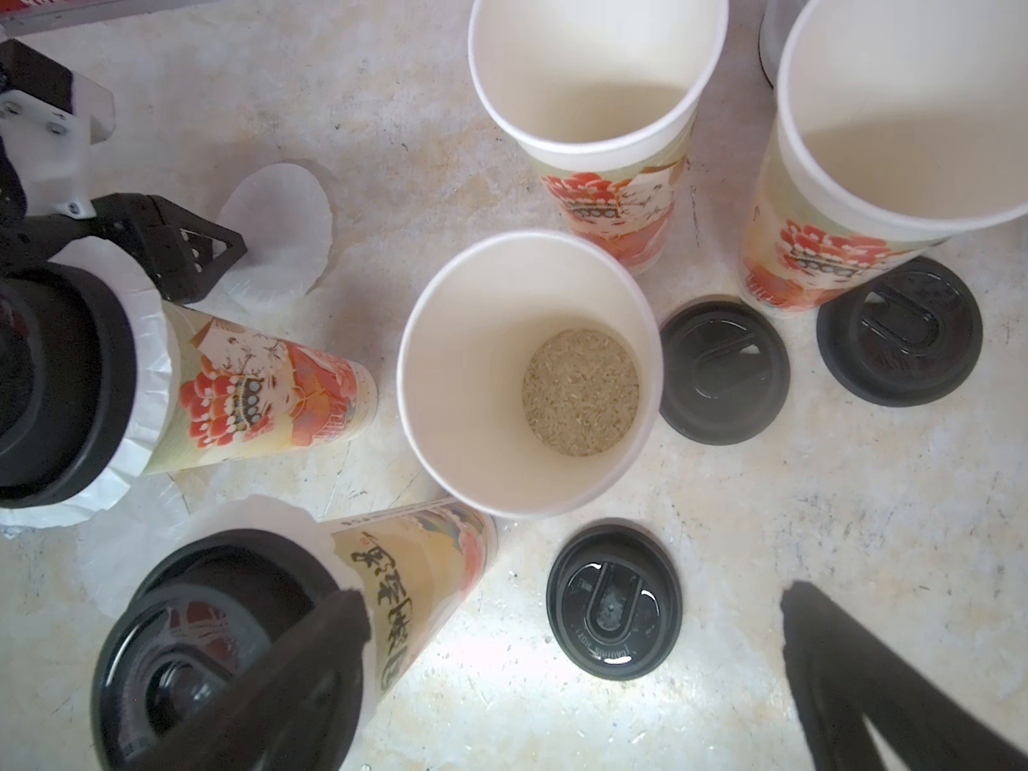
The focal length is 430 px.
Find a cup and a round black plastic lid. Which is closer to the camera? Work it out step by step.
Cup: pixel (952, 108), depth ≈ 14.2 cm
Round black plastic lid: pixel (613, 584), depth ≈ 27.7 cm
Comparison: 14.2 < 27.7
Answer: cup
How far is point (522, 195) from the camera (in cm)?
33.4
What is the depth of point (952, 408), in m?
0.268
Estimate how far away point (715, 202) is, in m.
0.306
